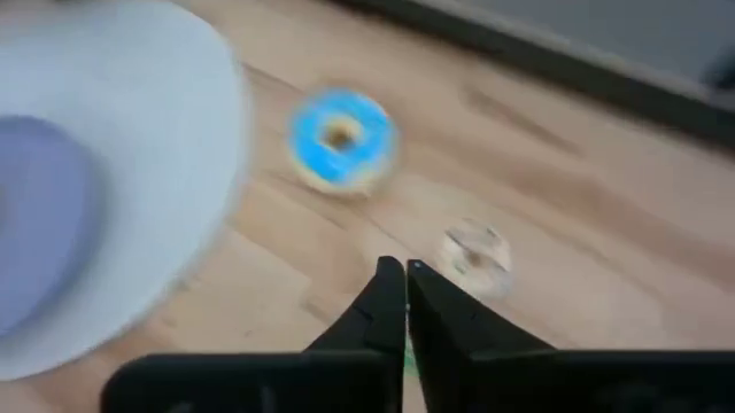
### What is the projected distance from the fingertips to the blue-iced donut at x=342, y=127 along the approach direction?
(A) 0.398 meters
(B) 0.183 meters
B

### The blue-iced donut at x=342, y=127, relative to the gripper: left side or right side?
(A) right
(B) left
B

